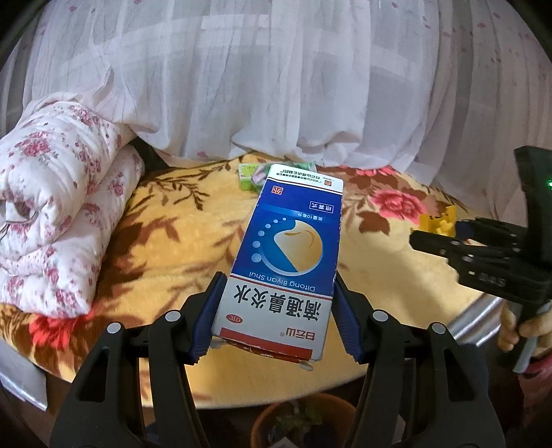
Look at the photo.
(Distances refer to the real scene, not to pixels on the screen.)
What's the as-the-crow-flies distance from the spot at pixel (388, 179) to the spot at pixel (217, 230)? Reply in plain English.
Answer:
Measured in 3D, the distance from the spot at pixel (388, 179) to the spot at pixel (217, 230) is 60.8 cm.
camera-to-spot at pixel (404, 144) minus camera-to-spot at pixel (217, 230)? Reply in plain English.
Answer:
Along the optical axis, the spot at pixel (404, 144) is offset behind the spot at pixel (217, 230) by 28.5 cm.
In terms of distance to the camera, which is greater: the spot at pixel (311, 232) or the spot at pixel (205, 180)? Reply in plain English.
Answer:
Given the spot at pixel (311, 232) and the spot at pixel (205, 180), the farther one from the lens is the spot at pixel (205, 180).
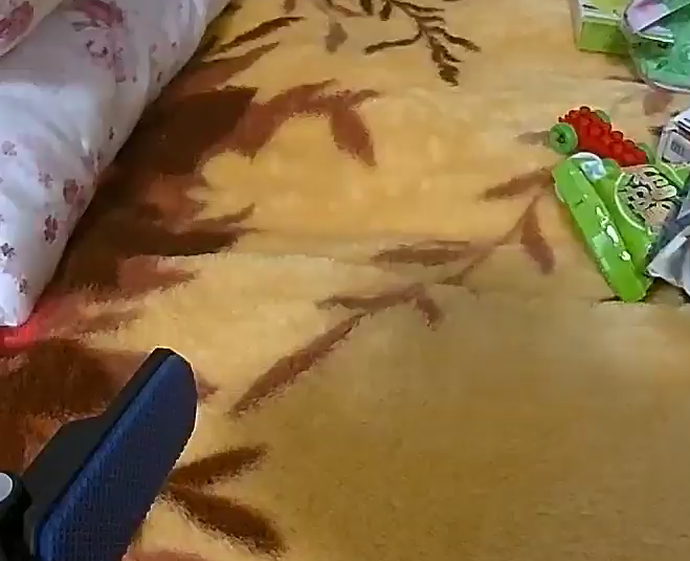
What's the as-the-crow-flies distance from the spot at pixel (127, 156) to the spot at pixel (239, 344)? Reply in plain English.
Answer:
Measured in 3D, the distance from the spot at pixel (127, 156) to the spot at pixel (239, 344) is 19.4 cm.
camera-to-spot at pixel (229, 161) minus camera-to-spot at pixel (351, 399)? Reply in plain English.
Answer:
Along the optical axis, the spot at pixel (229, 161) is offset behind the spot at pixel (351, 399) by 15.4 cm.
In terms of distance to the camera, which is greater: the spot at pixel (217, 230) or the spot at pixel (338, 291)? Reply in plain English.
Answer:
Given the spot at pixel (217, 230) and the spot at pixel (338, 291), the farther one from the lens is the spot at pixel (217, 230).
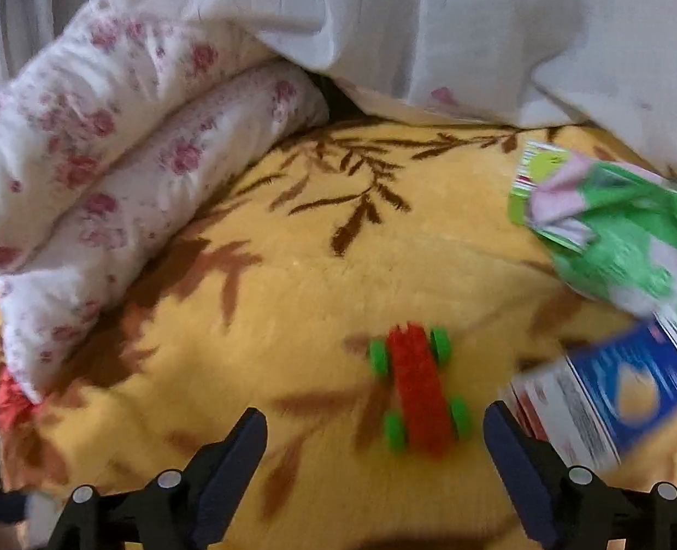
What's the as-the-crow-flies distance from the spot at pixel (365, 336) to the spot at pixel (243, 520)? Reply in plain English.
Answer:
Measured in 3D, the distance from the spot at pixel (365, 336) to the spot at pixel (243, 520) is 12.4 cm.
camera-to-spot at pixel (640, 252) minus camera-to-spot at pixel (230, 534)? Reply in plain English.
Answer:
Along the optical axis, the spot at pixel (640, 252) is offset behind the spot at pixel (230, 534) by 2.3 cm.
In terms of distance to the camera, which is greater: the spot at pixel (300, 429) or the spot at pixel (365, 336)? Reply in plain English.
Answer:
Given the spot at pixel (300, 429) and the spot at pixel (365, 336), the farther one from the lens is the spot at pixel (365, 336).
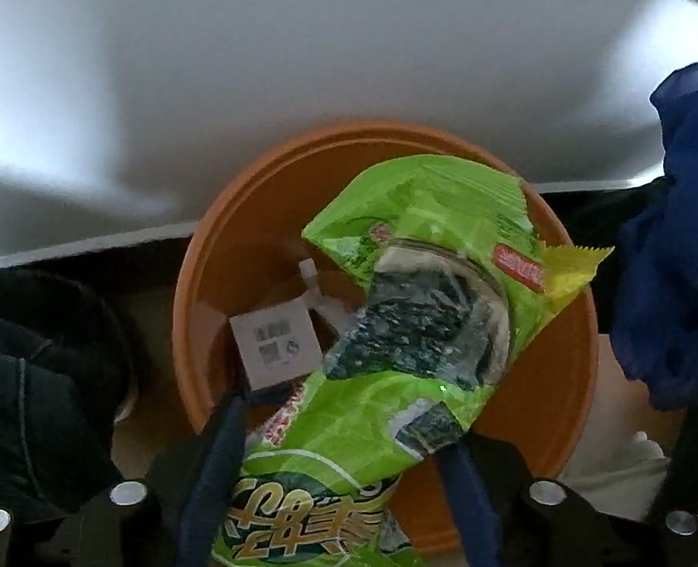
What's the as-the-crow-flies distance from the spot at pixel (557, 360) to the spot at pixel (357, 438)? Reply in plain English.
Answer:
Measured in 3D, the distance from the spot at pixel (557, 360) to the spot at pixel (357, 438) is 23.7 cm.
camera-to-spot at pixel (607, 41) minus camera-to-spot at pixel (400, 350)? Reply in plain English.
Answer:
Along the optical axis, the spot at pixel (607, 41) is offset behind the spot at pixel (400, 350) by 12.3 cm.
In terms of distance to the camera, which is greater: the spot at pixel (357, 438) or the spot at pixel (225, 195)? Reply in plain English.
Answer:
Given the spot at pixel (357, 438) and the spot at pixel (225, 195), the farther one from the lens is the spot at pixel (225, 195).
